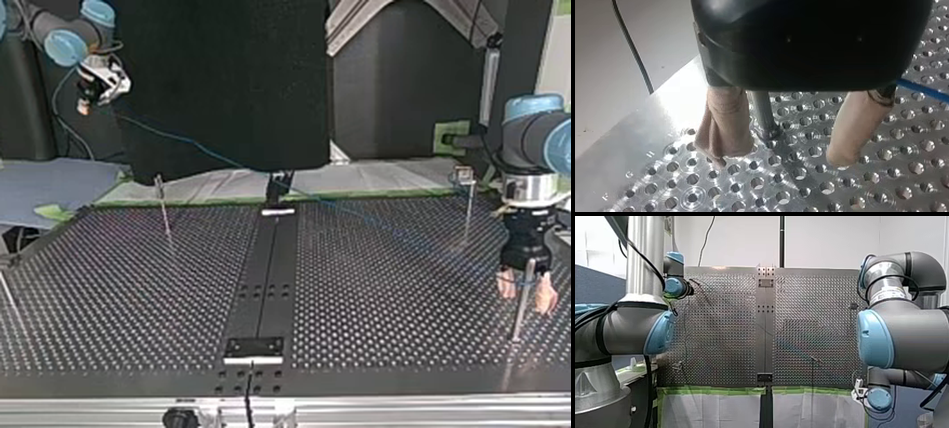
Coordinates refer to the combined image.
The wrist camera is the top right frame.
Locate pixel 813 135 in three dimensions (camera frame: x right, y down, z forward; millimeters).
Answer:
(37, 21, 231)

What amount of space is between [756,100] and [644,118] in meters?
0.108

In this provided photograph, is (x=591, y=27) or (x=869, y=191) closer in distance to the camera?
(x=869, y=191)

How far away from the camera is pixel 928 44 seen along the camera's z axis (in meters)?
0.277

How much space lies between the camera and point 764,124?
8.99 inches

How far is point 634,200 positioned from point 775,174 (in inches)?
3.71

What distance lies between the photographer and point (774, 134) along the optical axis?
9.22 inches

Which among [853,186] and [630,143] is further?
[630,143]

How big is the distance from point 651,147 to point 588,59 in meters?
1.480

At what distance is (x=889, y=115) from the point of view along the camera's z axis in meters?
0.232

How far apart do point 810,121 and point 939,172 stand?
0.090m

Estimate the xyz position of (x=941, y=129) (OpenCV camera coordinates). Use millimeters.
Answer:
(121, 16, 218)

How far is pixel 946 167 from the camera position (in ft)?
0.650

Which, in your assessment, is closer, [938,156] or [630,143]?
[938,156]

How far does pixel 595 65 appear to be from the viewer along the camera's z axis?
1.483 meters

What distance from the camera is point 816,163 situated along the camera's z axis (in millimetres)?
214

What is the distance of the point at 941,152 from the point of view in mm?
205
